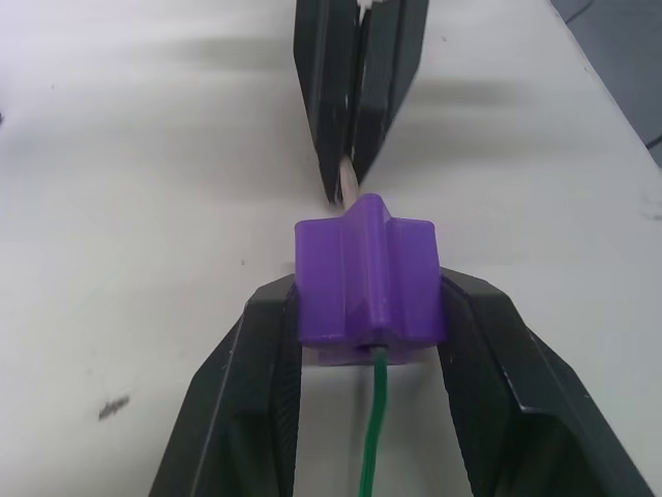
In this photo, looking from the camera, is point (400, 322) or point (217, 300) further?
point (217, 300)

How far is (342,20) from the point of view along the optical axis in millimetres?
99

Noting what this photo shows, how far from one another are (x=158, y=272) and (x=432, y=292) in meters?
0.07

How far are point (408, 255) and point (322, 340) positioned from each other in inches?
1.01

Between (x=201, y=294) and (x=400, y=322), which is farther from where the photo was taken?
(x=201, y=294)

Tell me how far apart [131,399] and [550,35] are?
197 mm

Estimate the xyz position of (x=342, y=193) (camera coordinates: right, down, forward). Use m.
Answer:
(0.003, -0.015, 0.111)

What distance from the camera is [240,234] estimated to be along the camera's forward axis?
11.6 cm

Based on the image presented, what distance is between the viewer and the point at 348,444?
0.09 meters

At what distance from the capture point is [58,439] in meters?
0.09

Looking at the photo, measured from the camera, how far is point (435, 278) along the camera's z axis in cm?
8.6

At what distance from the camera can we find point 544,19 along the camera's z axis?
6.77 inches

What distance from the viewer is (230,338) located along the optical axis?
7.1cm

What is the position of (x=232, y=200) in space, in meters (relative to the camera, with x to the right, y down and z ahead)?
(-0.030, -0.014, 0.122)

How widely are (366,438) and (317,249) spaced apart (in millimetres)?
43

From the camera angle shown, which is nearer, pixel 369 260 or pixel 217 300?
pixel 369 260

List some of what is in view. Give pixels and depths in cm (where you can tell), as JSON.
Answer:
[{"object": "purple block", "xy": [367, 281], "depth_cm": 7.8}, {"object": "green lace", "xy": [374, 415]}]

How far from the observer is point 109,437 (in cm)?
9.0
